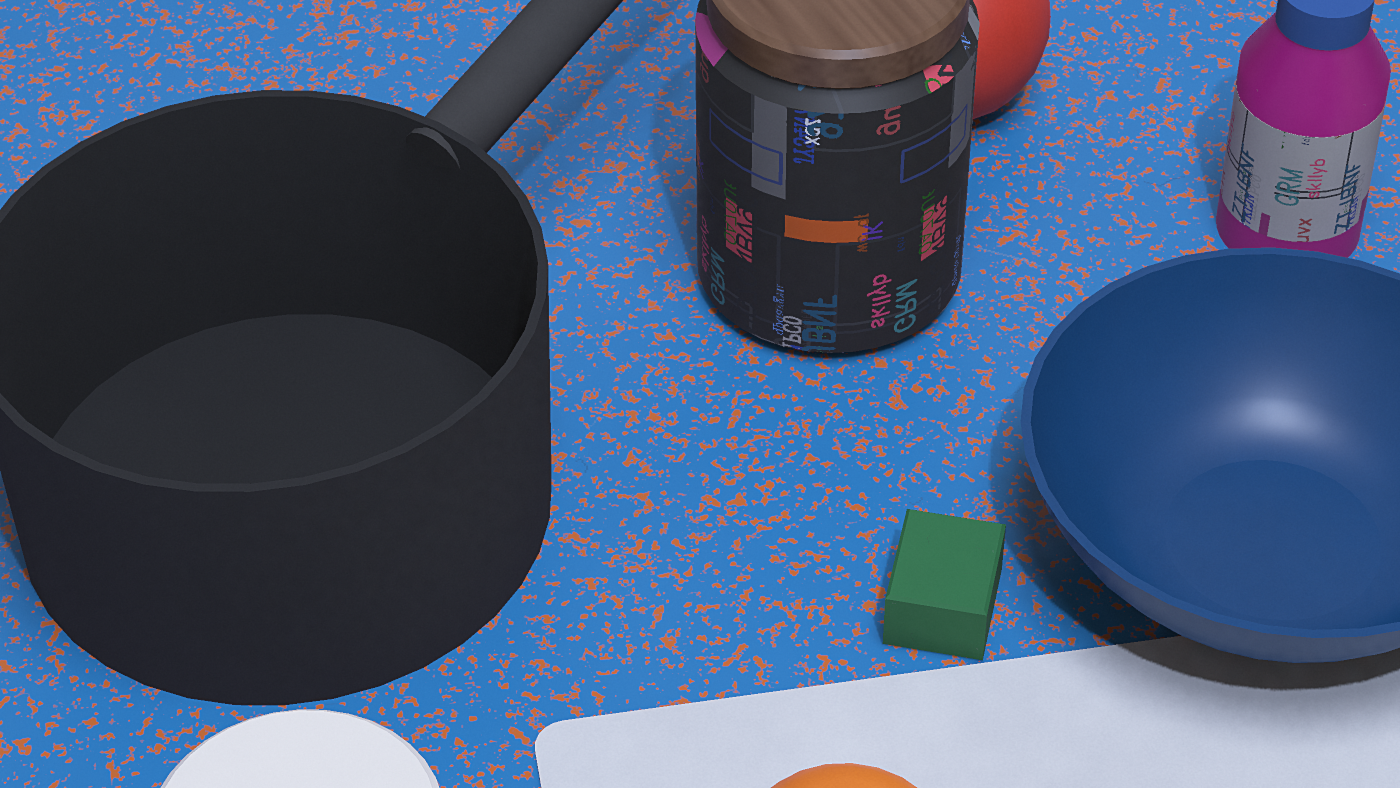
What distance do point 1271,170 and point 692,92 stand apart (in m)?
0.214

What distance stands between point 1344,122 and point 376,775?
0.410 m

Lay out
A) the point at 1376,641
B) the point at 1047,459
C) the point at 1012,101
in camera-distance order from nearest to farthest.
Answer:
the point at 1376,641 < the point at 1047,459 < the point at 1012,101

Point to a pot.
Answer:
(283, 361)

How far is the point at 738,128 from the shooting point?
0.990 m

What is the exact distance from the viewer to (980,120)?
1131 mm

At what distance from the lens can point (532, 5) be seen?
39.85 inches

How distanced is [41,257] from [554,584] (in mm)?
186

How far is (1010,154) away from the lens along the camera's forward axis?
111.8 cm

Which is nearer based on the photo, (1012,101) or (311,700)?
(311,700)

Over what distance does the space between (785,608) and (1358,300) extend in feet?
0.672

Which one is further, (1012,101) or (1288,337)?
(1012,101)

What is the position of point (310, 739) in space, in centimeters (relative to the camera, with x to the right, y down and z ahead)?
(-9.7, 8.6, 80.5)

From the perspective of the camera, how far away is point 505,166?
3.659ft

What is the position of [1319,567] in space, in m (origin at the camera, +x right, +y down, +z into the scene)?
(0.188, 0.053, 0.976)

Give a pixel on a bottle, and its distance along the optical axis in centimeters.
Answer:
(1304,129), 103.1 centimeters

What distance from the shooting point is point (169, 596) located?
3.002 feet

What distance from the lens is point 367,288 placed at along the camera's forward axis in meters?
1.047

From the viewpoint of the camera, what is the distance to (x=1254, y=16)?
46.10 inches
